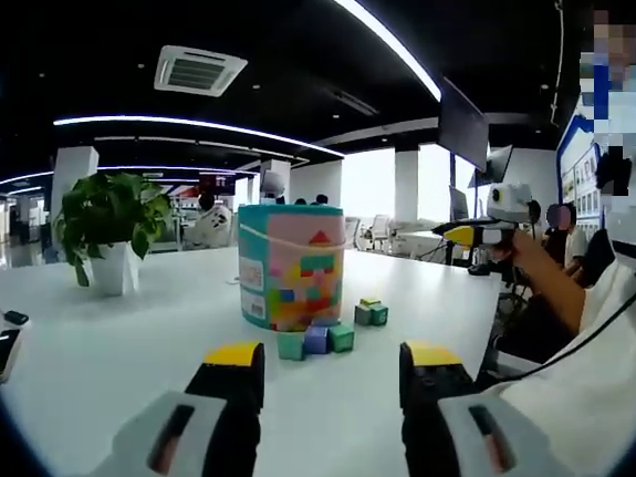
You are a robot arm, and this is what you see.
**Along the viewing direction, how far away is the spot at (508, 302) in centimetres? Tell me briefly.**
Maybe 189 cm.

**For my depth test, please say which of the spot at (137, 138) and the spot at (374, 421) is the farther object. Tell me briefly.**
I'd go with the spot at (137, 138).

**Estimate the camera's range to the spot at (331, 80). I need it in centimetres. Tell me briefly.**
284 cm from the camera.

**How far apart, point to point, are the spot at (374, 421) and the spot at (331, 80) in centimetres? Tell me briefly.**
Straight line: 364 cm.

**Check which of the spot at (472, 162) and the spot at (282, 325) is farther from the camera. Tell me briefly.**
It's the spot at (472, 162).

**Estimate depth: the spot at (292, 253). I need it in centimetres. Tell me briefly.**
The spot at (292, 253) sits about 34 cm away.

